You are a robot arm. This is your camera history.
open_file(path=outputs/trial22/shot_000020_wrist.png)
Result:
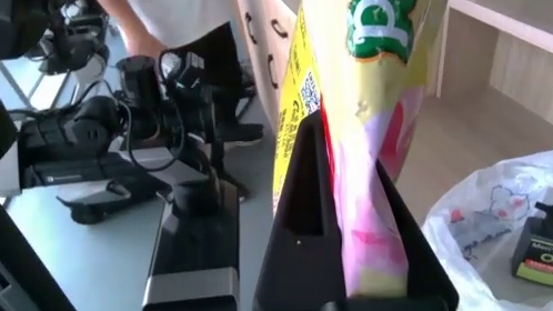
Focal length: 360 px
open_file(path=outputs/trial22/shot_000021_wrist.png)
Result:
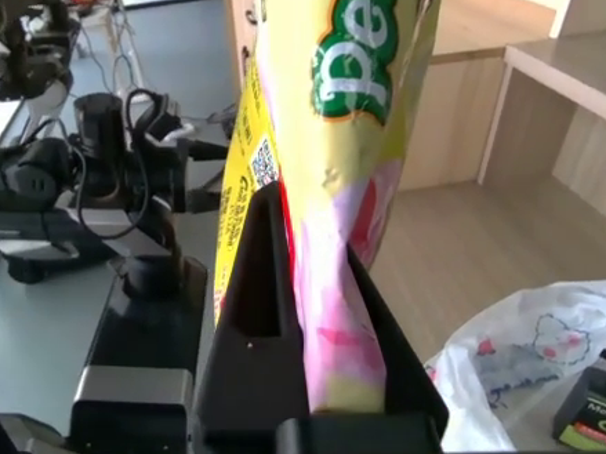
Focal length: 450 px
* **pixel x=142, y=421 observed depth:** 566mm
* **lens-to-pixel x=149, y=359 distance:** 616mm
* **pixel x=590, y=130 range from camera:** 828mm
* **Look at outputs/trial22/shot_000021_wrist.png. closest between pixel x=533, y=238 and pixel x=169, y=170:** Pixel x=169, y=170
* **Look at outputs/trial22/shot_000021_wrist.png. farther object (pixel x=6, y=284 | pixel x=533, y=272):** Pixel x=6, y=284
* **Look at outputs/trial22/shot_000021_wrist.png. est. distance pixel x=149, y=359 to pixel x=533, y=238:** 647mm
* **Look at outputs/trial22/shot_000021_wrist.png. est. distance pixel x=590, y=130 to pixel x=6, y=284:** 2188mm
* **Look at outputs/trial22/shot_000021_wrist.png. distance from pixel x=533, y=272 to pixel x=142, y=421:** 612mm
